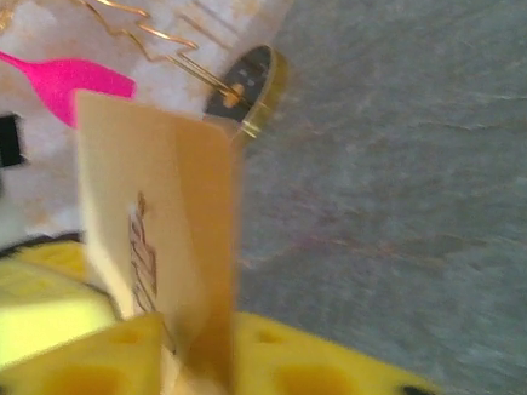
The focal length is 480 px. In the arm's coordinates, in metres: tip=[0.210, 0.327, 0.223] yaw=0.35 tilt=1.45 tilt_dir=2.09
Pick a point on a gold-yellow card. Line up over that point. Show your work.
Gold-yellow card: pixel (158, 170)
Spot straight below the gripper: (200, 335)
Offset right in the image ≈ 0.018 m (measured in the arm's xy plane; from this camera angle, the point appears left of the landing spot)
Offset up in the image ≈ 0.017 m
Image right, in the arm's axes = (cos(yaw), sin(yaw)) = (cos(0.35), sin(0.35)) = (0.939, 0.343)
Image up, in the arm's axes = (-sin(yaw), cos(yaw)) = (-0.343, 0.939)
Move = offset right × image right + offset up × image up = 0.018 × (0.939, 0.343) + 0.017 × (-0.343, 0.939) = (0.011, 0.022) m
Goal = tip + move = (0.210, 0.327) + (0.011, 0.022) = (0.221, 0.349) m
Distance to move = √(0.011² + 0.022²) = 0.025 m
Lined up before the move (within 0.02 m)? 0.025 ≥ 0.02, so no
